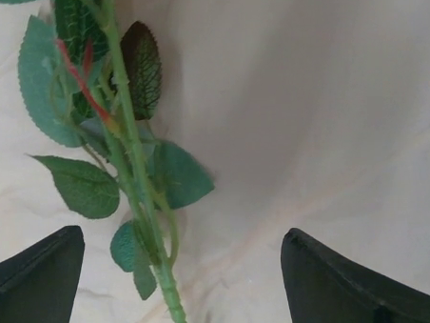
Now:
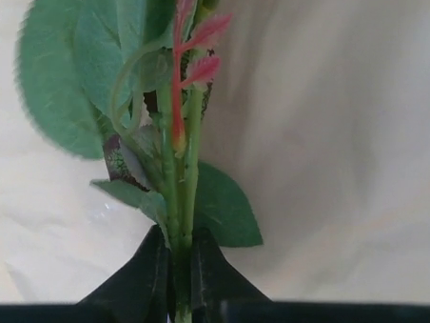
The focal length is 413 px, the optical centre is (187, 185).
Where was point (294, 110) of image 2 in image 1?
[242, 116]
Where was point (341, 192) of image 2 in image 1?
[282, 178]
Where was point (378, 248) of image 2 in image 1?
[313, 220]
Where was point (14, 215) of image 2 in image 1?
[30, 206]
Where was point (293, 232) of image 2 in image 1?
[248, 211]
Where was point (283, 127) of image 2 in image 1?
[235, 129]
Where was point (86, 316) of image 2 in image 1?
on the gripper
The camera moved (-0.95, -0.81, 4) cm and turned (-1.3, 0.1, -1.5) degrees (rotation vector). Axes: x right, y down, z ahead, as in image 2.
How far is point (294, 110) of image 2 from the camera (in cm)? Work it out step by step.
Same point in image 1: (242, 116)
Lens distortion: small
Corrected for the turn = (242, 116) rotated by (1.3, -0.1, 1.5) degrees = (243, 108)
Parallax in x = 243 - 294 = -51 px
Pixels from centre = 243 - 187 = 56 px
Depth = (focal length * move right - pixels from centre * move ahead) / parallax = (413 * (-0.95) - 56 * 4) / (-51) = (-392.35 - 224) / (-51) = -616.35 / (-51) = 12.1 cm
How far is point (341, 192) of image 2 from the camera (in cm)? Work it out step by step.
Same point in image 1: (282, 178)
Lens distortion: small
Corrected for the turn = (282, 178) rotated by (1.3, -0.1, 1.5) degrees = (282, 171)
Parallax in x = 282 - 341 = -59 px
Pixels from centre = 282 - 187 = 95 px
Depth = (focal length * move right - pixels from centre * move ahead) / parallax = (413 * (-0.95) - 95 * 4) / (-59) = (-392.35 - 380) / (-59) = -772.35 / (-59) = 13.1 cm
